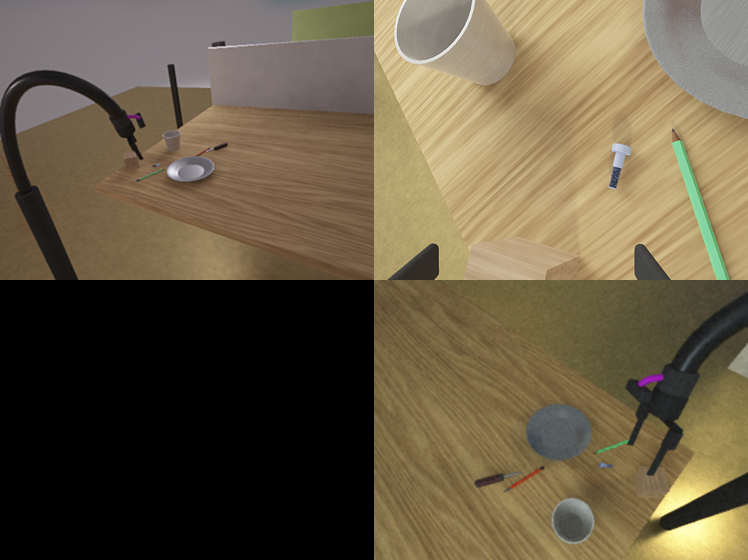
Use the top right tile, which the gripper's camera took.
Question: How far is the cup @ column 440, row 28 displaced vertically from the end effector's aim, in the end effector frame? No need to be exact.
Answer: Up by 17cm.

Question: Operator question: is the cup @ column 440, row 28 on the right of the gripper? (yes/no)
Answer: No.

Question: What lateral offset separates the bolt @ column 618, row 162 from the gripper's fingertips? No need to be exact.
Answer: Right by 6cm.

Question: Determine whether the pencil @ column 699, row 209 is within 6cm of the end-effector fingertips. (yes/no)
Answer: No.

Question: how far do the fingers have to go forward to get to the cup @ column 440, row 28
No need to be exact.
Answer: 15cm.

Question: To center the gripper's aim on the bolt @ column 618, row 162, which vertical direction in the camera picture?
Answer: Up.

